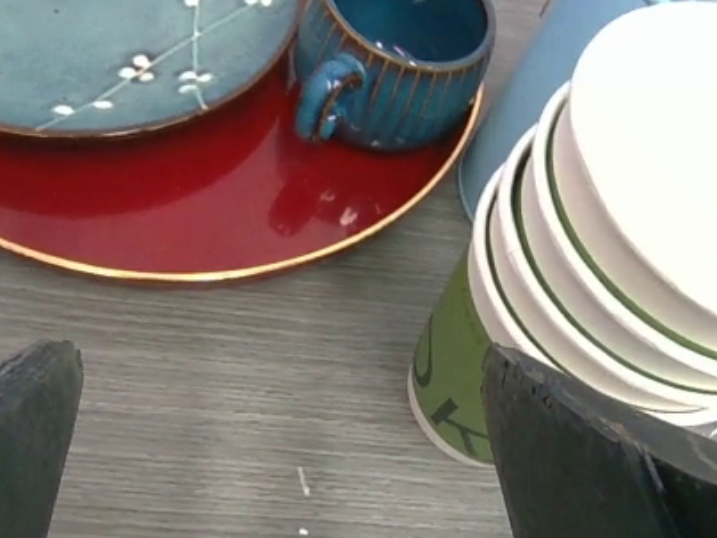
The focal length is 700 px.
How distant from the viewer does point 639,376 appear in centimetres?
16.1

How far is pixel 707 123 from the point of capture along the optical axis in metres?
0.153

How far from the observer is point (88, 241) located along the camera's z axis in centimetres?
27.4

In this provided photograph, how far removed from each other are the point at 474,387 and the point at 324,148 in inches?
5.97

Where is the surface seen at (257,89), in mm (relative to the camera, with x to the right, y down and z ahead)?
(-49, -86, 333)

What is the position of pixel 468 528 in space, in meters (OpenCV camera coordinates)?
(0.040, 0.095, 0.261)

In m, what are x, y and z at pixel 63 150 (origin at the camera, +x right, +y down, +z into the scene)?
(-0.127, -0.051, 0.291)

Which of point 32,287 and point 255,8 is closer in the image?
point 32,287

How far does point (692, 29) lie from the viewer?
0.168 metres

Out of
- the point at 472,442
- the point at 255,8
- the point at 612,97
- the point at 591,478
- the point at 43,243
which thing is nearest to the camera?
the point at 591,478

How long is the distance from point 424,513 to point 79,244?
0.170 m

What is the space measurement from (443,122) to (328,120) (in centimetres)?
5.3

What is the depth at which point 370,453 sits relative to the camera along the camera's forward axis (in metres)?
0.266

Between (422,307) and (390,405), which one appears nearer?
(390,405)

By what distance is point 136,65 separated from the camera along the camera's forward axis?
0.312 meters

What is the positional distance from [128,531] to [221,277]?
9.4 cm

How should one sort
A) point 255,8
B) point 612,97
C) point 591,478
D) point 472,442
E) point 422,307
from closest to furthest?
point 591,478 → point 612,97 → point 472,442 → point 422,307 → point 255,8

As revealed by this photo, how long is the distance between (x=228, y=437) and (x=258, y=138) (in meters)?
0.139

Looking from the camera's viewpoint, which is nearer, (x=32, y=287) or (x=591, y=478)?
(x=591, y=478)

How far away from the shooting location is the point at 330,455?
262 mm

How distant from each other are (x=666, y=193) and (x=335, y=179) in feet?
0.629

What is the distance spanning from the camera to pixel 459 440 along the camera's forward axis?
250mm

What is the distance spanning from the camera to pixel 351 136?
31.5 cm
